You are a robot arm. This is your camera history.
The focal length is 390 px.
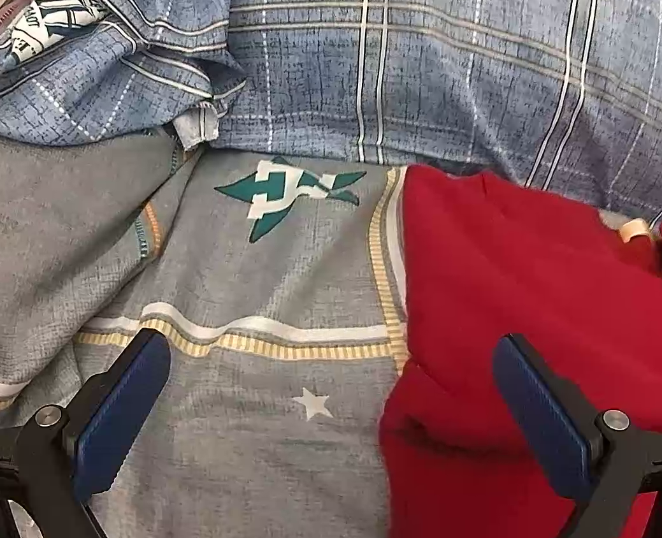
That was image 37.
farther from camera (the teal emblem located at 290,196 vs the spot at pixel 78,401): the teal emblem located at 290,196
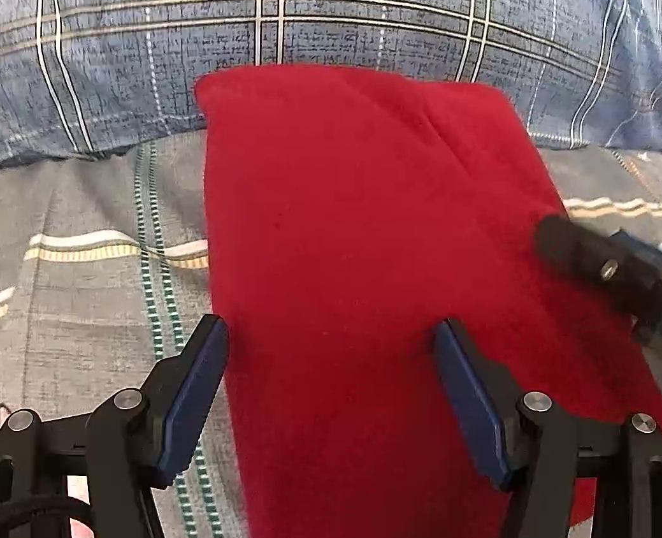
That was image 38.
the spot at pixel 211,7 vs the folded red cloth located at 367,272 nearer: the folded red cloth located at 367,272
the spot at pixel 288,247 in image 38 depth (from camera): 14.3 cm
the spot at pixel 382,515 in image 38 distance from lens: 10.2 cm
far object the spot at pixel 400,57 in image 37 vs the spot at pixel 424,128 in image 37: the spot at pixel 424,128 in image 37
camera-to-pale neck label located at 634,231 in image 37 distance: 24.9 cm
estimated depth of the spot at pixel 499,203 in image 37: 22.7 cm
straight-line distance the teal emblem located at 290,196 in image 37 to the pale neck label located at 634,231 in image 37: 27.3 cm
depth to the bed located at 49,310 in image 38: 16.6 cm
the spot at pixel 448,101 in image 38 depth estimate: 19.7 cm
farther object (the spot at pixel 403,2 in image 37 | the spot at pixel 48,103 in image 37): the spot at pixel 403,2 in image 37
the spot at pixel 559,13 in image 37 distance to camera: 19.8 cm
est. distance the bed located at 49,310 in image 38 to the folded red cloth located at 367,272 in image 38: 16.2 cm
